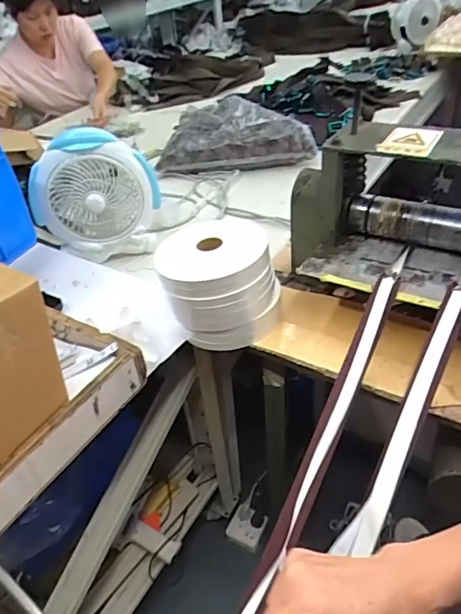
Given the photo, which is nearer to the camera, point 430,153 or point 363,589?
point 363,589

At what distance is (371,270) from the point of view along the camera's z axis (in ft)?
2.26

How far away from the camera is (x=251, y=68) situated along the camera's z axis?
244.9 centimetres

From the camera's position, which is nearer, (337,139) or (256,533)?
(337,139)

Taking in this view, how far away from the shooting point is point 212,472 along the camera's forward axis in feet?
3.91

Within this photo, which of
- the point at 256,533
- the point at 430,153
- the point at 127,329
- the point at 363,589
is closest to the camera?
the point at 363,589

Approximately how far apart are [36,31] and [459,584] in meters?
2.08

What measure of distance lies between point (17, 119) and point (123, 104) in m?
0.46

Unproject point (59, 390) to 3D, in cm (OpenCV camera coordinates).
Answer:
(-20.8, 10.2, 58.0)

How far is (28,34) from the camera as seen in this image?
5.900 feet

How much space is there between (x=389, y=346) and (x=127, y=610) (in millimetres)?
776

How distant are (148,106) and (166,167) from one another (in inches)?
26.60

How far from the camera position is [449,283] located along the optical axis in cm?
63.4

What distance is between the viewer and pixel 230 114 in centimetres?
143.3

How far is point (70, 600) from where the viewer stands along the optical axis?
81.2 cm

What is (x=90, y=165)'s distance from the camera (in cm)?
92.1

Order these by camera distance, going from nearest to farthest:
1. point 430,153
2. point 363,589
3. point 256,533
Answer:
point 363,589 → point 430,153 → point 256,533

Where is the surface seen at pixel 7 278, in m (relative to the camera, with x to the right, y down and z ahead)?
(-0.238, -0.031, 0.507)

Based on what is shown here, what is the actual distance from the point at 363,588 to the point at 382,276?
0.45 metres

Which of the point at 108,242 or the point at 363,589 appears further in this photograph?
the point at 108,242

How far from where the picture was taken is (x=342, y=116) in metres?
1.58

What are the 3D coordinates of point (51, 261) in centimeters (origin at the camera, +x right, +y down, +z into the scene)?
(-35.5, -9.0, 94.4)

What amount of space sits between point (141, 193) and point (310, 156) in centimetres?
63.7
